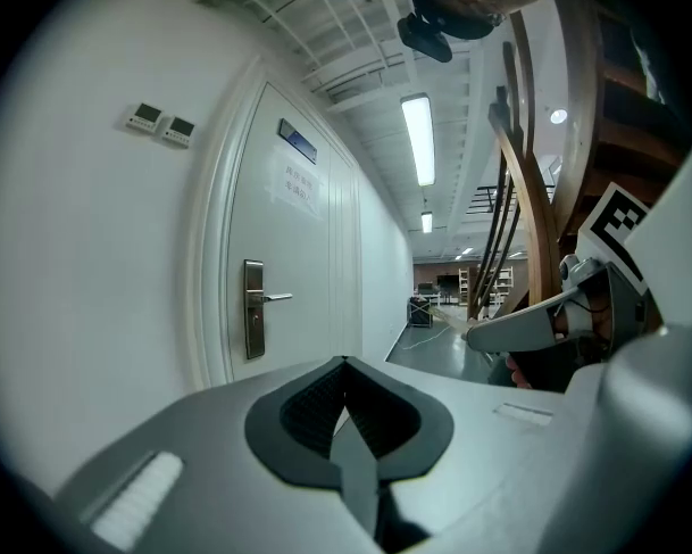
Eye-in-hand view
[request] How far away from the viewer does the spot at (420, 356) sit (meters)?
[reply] 2.08 m
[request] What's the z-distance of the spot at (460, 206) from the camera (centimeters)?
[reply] 240 cm
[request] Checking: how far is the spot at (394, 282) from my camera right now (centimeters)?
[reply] 242 cm
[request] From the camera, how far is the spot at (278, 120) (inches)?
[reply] 22 in
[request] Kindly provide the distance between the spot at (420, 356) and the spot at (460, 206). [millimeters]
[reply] 2412 mm
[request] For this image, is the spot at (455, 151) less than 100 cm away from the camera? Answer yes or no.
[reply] no
